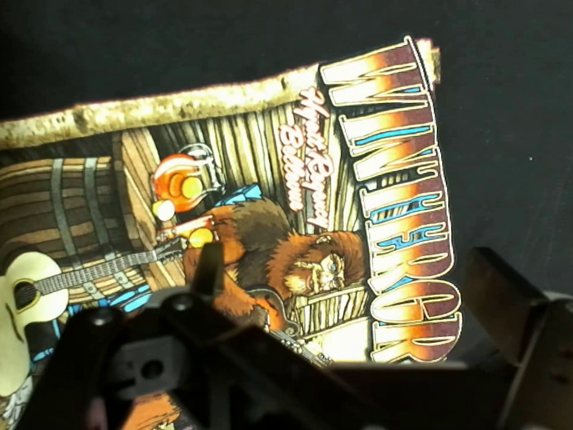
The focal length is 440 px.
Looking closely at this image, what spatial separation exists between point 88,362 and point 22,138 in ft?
0.453

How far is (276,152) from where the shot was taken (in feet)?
0.716

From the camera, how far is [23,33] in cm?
17.4

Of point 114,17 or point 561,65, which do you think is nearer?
point 114,17

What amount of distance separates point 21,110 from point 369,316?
0.211 m

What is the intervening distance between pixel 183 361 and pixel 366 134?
156 millimetres

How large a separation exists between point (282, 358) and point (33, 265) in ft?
0.550

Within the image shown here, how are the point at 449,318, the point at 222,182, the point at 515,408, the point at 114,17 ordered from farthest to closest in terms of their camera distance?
the point at 449,318 > the point at 222,182 > the point at 114,17 > the point at 515,408

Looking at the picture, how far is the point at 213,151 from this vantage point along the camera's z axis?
210 millimetres

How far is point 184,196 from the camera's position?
0.699 feet

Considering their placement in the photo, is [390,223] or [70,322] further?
[390,223]

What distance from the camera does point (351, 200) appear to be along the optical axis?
23.8 cm

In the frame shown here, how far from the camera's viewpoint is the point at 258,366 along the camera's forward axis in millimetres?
84

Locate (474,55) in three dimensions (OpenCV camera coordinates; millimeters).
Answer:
(96, -82, 229)

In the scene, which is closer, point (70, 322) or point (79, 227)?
point (70, 322)

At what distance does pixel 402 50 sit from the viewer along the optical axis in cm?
21.8

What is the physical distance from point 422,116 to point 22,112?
19.1 centimetres

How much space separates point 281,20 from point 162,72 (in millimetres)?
59

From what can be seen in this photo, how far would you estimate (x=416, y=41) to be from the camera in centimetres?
21.8

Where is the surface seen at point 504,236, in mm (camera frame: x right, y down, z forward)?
(131, 13, 270)

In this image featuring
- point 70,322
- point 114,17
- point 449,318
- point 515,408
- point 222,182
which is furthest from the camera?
point 449,318

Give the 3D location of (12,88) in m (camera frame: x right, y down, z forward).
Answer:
(-0.115, -0.053, 0.179)

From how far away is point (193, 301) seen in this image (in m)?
0.113
